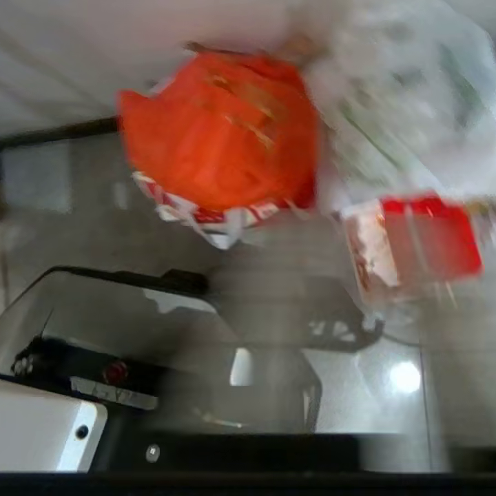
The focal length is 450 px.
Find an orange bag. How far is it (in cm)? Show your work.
Position in the image: (221, 135)
Edge pixels: (123, 134), (317, 128)
Size in pixels = sqrt((317 - 123)**2 + (134 - 128)**2) = 194 px
Actual size ~ 24.6 cm
Depth = focal length * actual size / size in pixels = 450 * 24.6 / 194 = 57.1 cm
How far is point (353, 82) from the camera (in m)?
0.506
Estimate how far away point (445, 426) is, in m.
0.779
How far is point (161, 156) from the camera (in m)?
0.542
